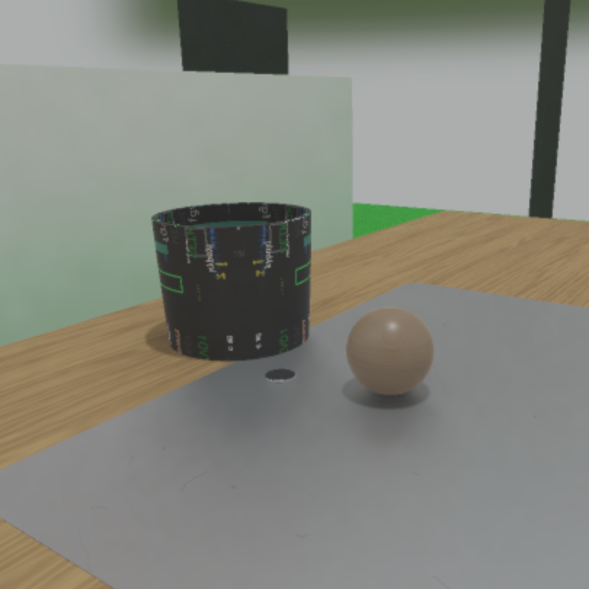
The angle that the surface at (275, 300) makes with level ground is 87 degrees.
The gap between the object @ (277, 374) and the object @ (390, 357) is 52 millimetres.
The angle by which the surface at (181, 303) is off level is 87 degrees.
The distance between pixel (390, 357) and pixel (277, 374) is 115 millimetres.
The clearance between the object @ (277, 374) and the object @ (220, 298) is 34 millimetres.
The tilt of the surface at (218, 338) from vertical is 3 degrees.
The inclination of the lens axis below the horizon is 16 degrees.
